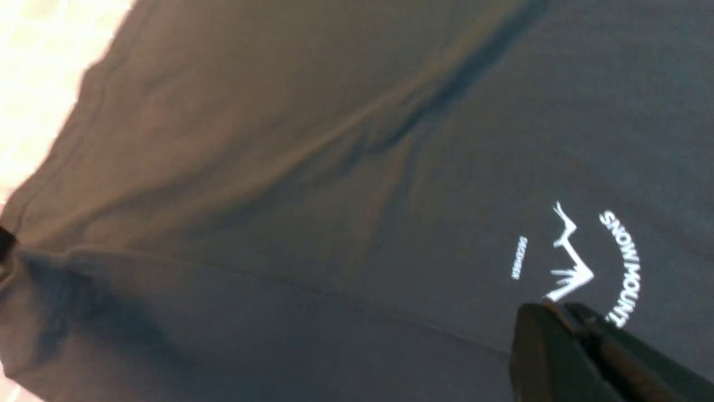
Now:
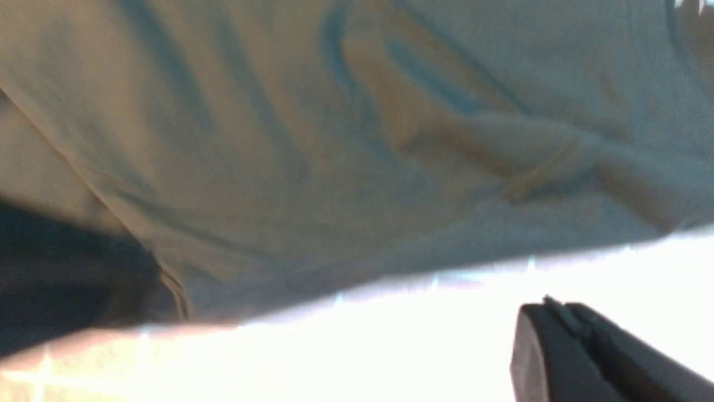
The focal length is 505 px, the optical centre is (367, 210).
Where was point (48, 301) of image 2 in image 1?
on the gripper
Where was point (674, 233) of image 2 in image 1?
out of view
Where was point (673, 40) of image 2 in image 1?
out of view
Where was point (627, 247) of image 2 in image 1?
out of view
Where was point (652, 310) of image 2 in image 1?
out of view
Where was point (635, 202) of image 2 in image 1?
out of view
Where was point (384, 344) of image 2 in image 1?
out of view
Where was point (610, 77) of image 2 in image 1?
out of view
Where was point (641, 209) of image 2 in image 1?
out of view
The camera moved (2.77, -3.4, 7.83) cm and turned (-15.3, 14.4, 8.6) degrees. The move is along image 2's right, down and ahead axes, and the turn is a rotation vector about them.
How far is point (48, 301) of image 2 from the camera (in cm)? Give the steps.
Same point in image 1: it moves with the camera, so can't triangulate
Estimated depth ≈ 13.2 cm
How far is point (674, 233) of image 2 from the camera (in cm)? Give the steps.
Same point in image 1: out of view, so can't triangulate
Estimated depth ≈ 27.0 cm
